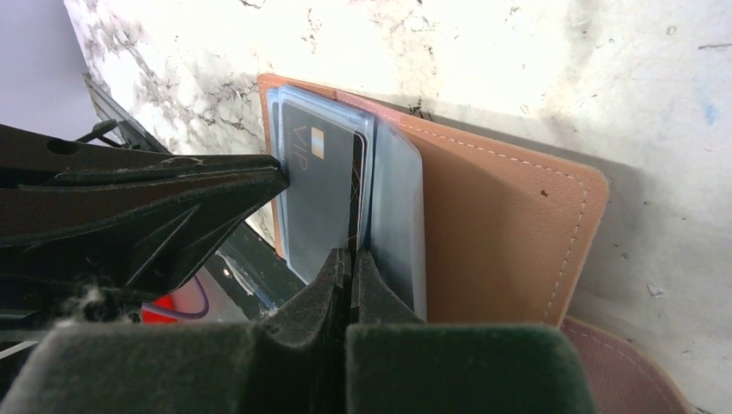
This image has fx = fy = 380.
Q1. How far are the pincers' tips from the card holder seen at (514, 200)? Answer in a sentence.
A1. That's about 7.1 cm.

